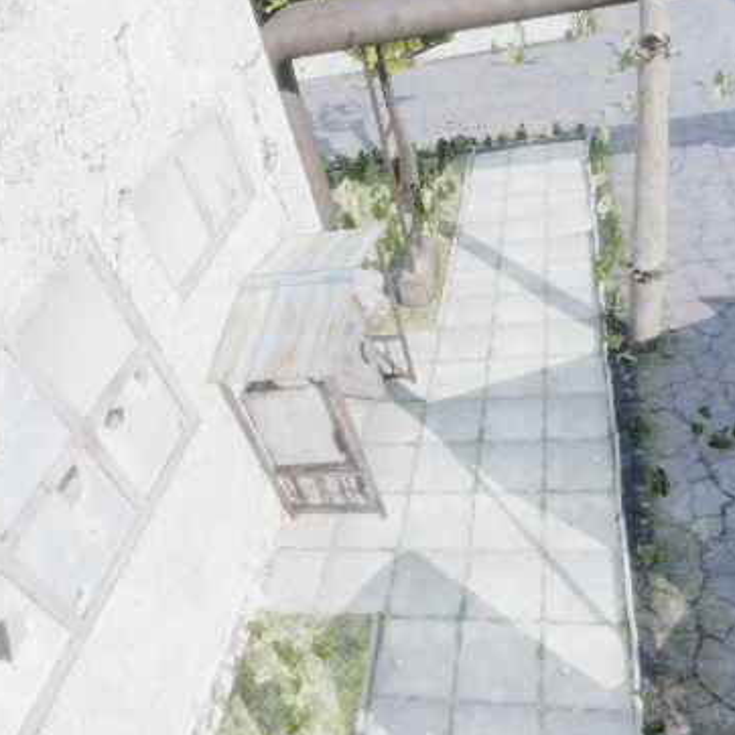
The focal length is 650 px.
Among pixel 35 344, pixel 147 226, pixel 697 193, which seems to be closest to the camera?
pixel 147 226

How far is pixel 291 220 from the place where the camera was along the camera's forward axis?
10.6 m

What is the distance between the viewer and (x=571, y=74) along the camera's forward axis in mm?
21205

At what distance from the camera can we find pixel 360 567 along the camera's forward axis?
8928 millimetres

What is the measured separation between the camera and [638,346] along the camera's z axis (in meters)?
10.6

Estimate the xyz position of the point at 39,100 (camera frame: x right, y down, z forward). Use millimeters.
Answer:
(-2725, -2228, 5888)

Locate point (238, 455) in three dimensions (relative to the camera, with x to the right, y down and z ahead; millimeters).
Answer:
(-1640, 1176, 8612)

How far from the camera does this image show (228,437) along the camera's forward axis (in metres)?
8.40

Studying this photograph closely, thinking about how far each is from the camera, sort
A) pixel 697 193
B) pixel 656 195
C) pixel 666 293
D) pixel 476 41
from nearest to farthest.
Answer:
pixel 656 195, pixel 666 293, pixel 697 193, pixel 476 41

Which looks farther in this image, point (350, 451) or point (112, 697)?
point (350, 451)

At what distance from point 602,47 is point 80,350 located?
19463 mm

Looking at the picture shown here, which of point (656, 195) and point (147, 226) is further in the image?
point (147, 226)

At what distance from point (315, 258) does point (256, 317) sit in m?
1.34

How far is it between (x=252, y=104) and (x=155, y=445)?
236 inches

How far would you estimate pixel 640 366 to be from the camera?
1048 centimetres

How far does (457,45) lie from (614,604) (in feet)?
79.9

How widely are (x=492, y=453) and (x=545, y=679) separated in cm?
354

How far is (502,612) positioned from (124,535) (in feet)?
14.8

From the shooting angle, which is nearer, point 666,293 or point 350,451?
point 350,451

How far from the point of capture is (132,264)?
22.6ft

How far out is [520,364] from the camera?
11.2m

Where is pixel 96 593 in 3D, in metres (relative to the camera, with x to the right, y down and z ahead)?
(-2.47, 2.11, 6.15)

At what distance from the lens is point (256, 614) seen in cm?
879
